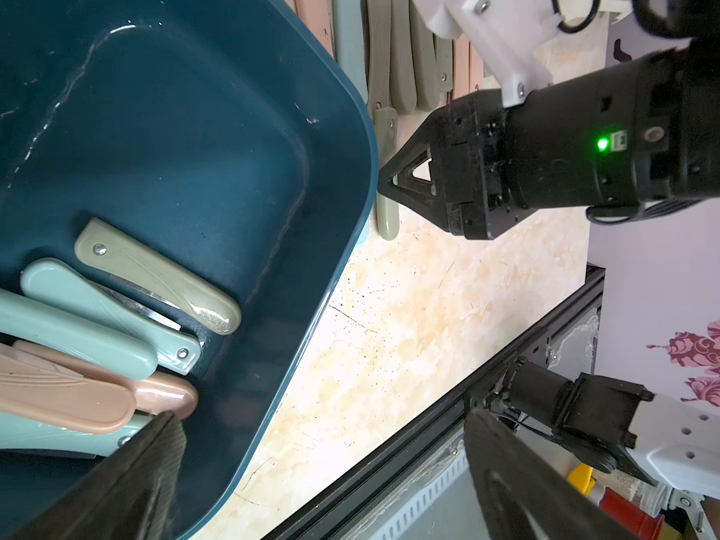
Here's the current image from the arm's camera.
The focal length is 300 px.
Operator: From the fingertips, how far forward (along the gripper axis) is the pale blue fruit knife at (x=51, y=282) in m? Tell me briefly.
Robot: I'd say 0.063 meters.
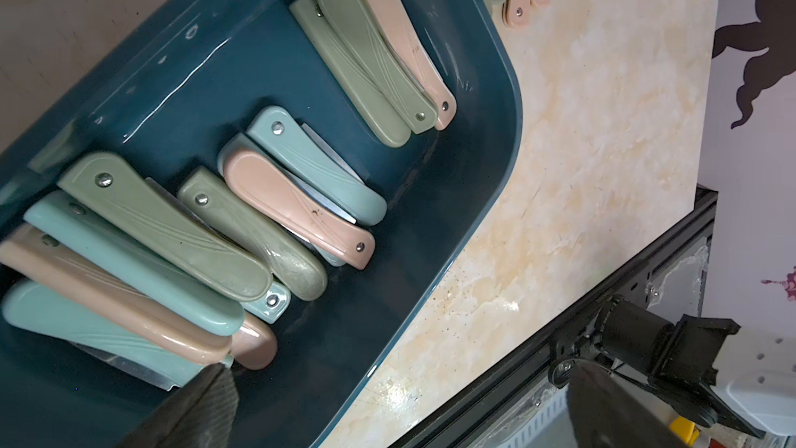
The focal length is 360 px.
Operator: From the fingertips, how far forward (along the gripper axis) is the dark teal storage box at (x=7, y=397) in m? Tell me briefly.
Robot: I'd say 0.017 meters.
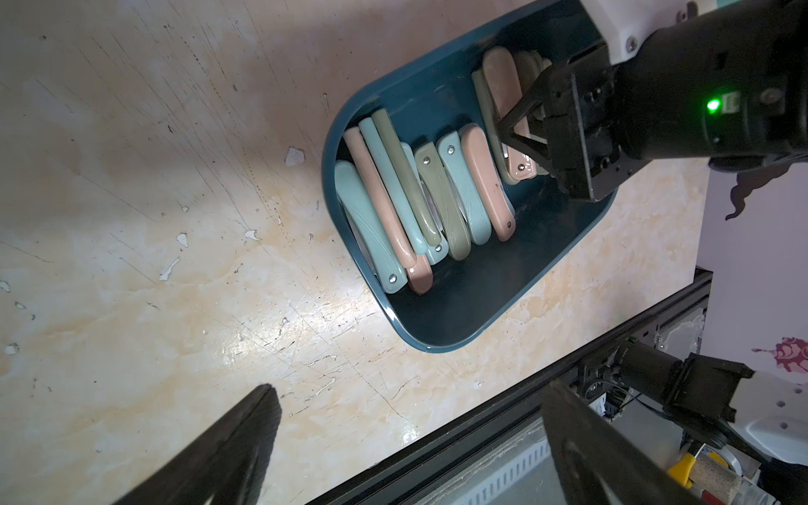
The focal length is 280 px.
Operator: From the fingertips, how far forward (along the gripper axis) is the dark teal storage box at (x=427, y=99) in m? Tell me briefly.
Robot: I'd say 0.180 meters.
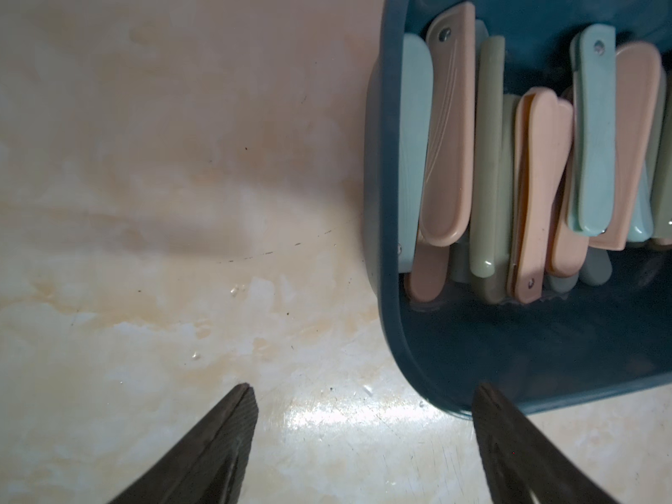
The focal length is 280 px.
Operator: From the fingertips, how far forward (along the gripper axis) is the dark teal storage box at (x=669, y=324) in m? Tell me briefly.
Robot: I'd say 0.057 meters.
